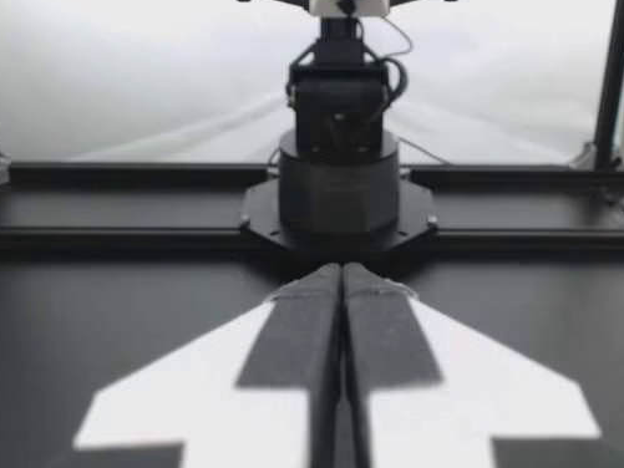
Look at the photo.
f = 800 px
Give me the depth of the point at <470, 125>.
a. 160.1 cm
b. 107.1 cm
b
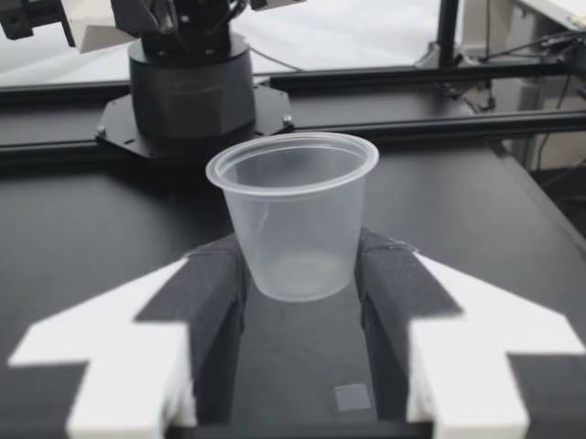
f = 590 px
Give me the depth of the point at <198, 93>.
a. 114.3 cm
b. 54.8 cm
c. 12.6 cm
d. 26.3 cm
b
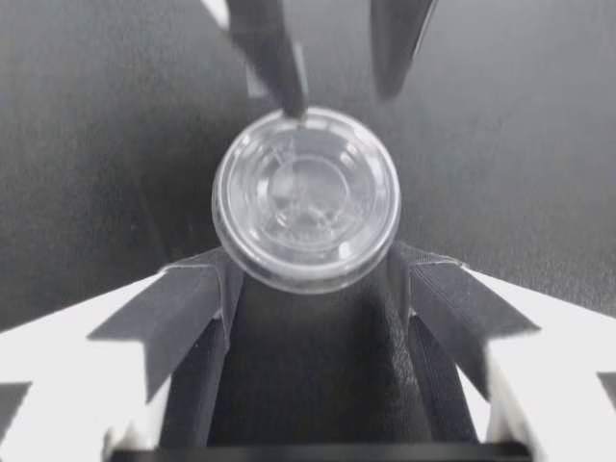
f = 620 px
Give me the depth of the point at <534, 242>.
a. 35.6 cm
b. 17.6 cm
b
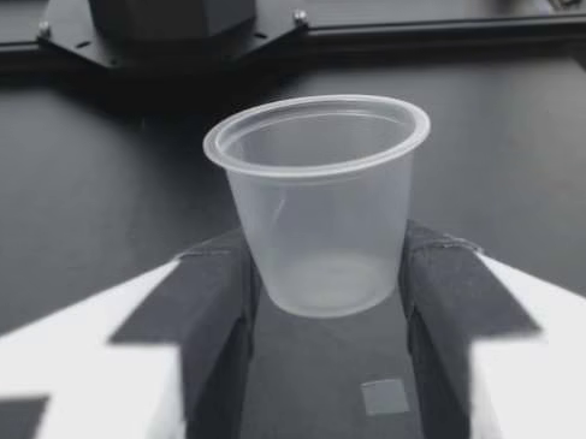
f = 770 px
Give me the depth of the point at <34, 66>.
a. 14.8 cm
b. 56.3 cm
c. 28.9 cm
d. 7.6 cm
b
